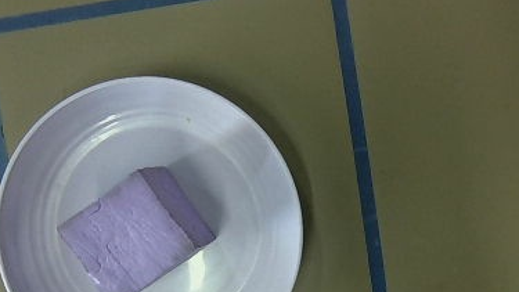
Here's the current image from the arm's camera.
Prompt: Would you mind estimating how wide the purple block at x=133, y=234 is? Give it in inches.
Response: About 3.1 inches.

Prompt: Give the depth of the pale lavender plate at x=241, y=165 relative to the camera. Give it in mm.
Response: Looks like 423 millimeters.

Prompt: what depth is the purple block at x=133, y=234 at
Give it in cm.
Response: The camera is 39.2 centimeters from the purple block at x=133, y=234.

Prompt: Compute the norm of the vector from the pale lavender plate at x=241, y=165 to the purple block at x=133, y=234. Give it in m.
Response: It's about 0.083 meters.

